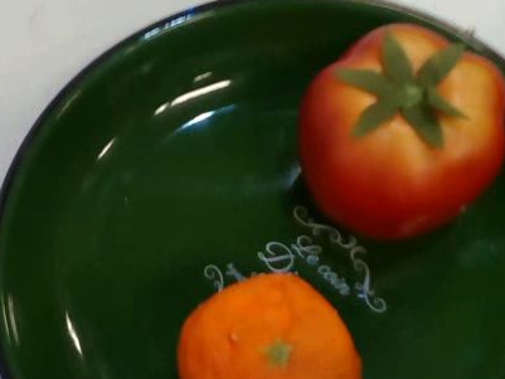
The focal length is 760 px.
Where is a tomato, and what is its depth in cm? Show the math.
Location: (402, 130)
Edges: (341, 57), (465, 206)
Apparent size = √((465 − 341)² + (206 − 57)²) = 194 px
True size ≈ 6.8 cm
Distance from the camera = focal length × true size ÷ apparent size = 760 × 6.8 ÷ 194 = 26.6 cm
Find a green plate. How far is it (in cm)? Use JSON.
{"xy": [111, 246], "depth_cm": 31.4}
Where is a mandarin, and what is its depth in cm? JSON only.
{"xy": [268, 365], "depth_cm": 24.3}
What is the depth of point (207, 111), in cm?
32.9
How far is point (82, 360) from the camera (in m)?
0.296
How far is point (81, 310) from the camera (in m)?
0.305
